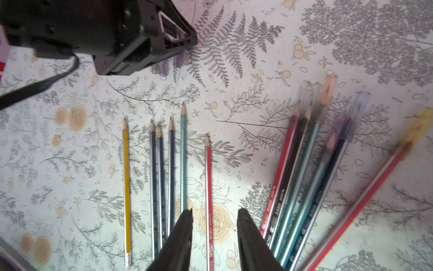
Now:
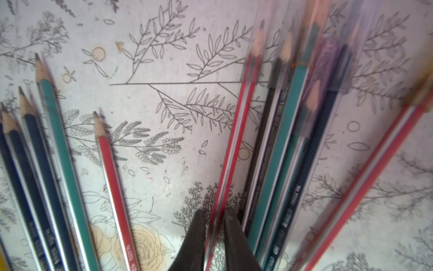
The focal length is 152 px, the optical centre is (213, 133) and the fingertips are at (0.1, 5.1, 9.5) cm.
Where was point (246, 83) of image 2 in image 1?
[290, 129]
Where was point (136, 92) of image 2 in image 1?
[230, 126]
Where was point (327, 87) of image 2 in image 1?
[339, 137]
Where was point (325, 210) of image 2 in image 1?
[341, 214]
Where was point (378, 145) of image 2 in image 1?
[374, 175]
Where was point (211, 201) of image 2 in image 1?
[265, 195]
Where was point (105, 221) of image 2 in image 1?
[196, 197]
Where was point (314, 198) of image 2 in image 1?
[333, 204]
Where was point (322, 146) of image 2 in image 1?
[335, 169]
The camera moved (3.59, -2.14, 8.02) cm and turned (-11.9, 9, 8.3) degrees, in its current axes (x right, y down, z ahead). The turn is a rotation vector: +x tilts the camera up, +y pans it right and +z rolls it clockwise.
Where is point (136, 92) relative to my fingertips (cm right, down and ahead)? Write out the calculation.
Match in image 1: (230, 126)
Lens distortion: small
Without the rotation = (230, 126) rotated by (11.9, -9, -8.3) degrees = (203, 93)
Parallax in x = 203 − 136 = 67 px
Pixels from centre = 203 − 213 = -10 px
Depth = (focal length × move right − pixels from centre × move ahead) ÷ parallax = (152 × 3.59 − (-10) × 8.02) ÷ 67 = (545.68 − (-80.2)) ÷ 67 = 625.88 ÷ 67 = 9.3 cm
Right of the camera ≈ -4.7 cm
Down from the camera ≈ -2.3 cm
Offset = (right, down, depth) − fingertips = (-4.7, -2.3, 9.3) − (0.1, 5.1, 9.5) = (-4.8, -7.4, -0.2) cm
Would the fingertips close on that exact spot? no
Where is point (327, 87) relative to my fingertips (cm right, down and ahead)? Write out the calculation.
Match in image 1: (339, 137)
Lens distortion: small
Without the rotation = (339, 137) rotated by (11.9, -9, -8.3) degrees = (303, 91)
Parallax in x = 303 − 327 = -24 px
Pixels from centre = 303 − 213 = 90 px
Depth = (focal length × move right − pixels from centre × move ahead) ÷ parallax = (152 × 3.59 − 90 × 8.02) ÷ (-24) = (545.68 − 721.8) ÷ (-24) = -176.12 ÷ (-24) = 7.3 cm
Right of the camera = (x − centre x) × depth ÷ focal length = (327 − 213) × 7.3 ÷ 152 = 5.5 cm
Down from the camera = (y − centre y) × depth ÷ focal length = (87 − 133) × 7.3 ÷ 152 = -2.2 cm
Offset = (right, down, depth) − fingertips = (5.5, -2.2, 7.3) − (0.1, 5.1, 9.5) = (5.4, -7.3, -2.2) cm
Would the fingertips close on that exact spot? no
